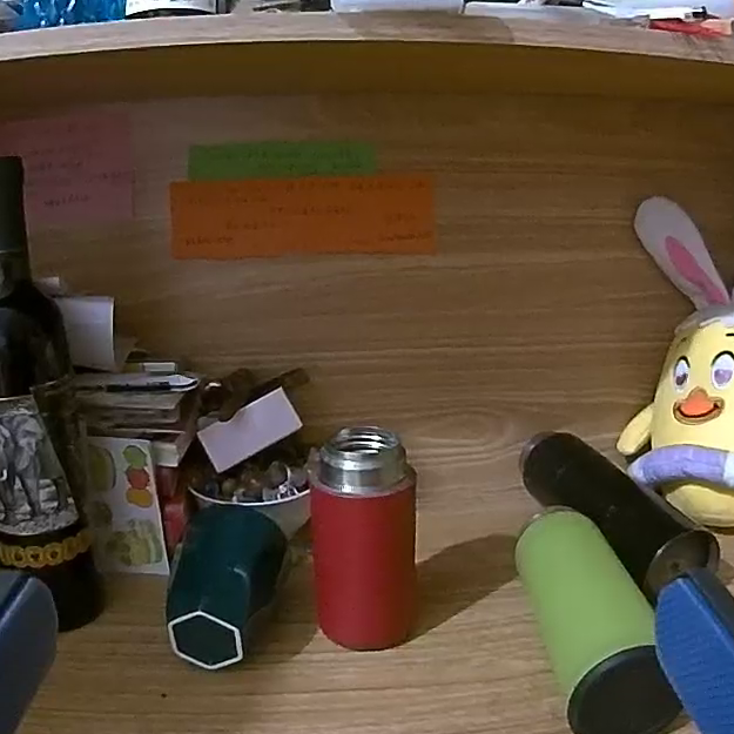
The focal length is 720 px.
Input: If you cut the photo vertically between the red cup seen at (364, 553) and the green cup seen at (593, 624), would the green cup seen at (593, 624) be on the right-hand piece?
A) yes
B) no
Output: A) yes
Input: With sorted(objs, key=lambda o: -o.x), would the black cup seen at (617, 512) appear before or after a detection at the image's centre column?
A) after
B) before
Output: B) before
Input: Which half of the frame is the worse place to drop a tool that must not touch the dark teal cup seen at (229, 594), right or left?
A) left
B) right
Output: A) left
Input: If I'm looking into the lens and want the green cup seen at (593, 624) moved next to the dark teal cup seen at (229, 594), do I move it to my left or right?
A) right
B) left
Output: A) right
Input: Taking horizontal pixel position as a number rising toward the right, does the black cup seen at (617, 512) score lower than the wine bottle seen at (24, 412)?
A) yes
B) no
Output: B) no
